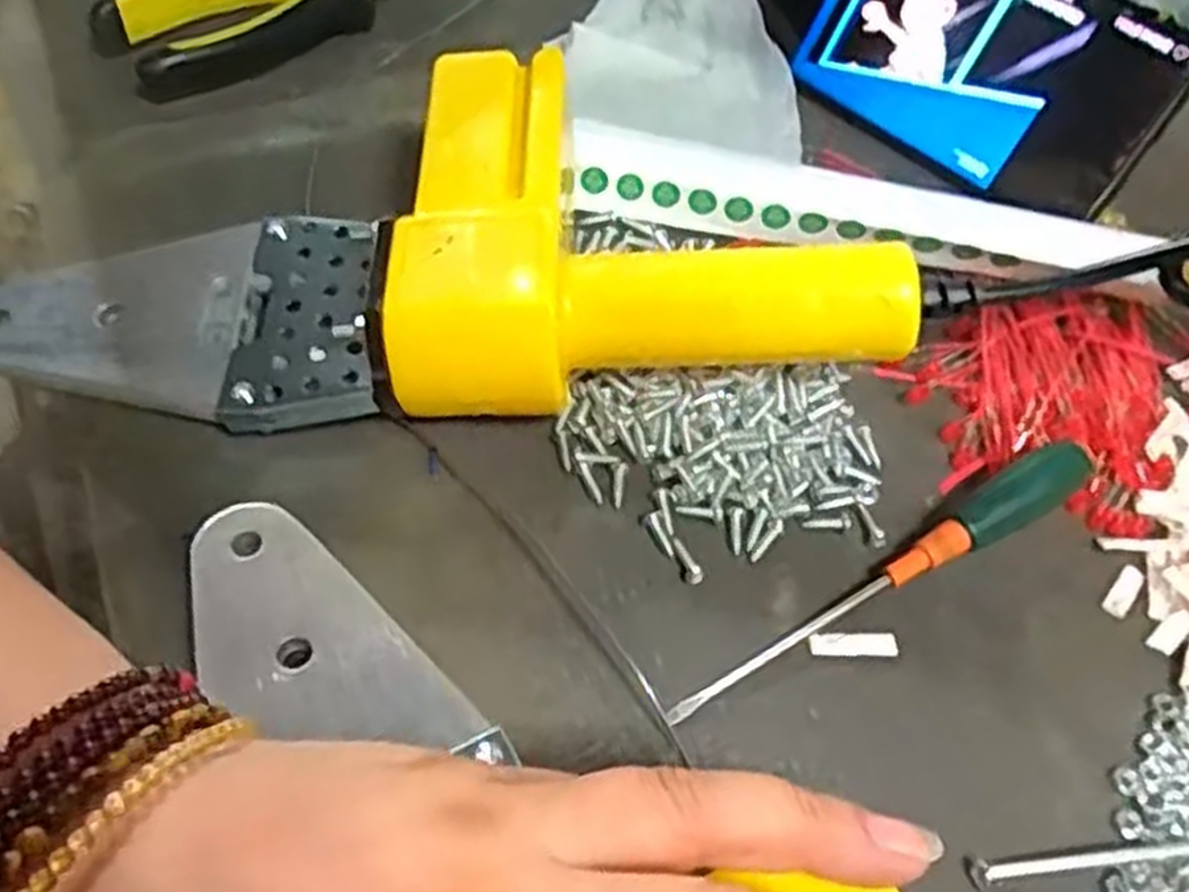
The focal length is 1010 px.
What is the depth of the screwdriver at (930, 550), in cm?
28.0
